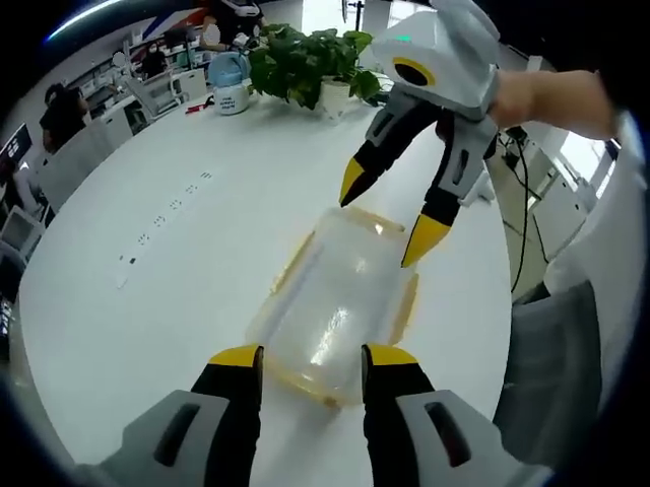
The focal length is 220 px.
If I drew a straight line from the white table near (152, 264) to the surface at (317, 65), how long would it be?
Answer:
Somewhere around 510mm.
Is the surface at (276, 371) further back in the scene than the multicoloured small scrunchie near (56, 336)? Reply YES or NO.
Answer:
I don't see any multicoloured small scrunchie in this image.
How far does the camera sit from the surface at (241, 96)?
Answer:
Maybe 506mm.
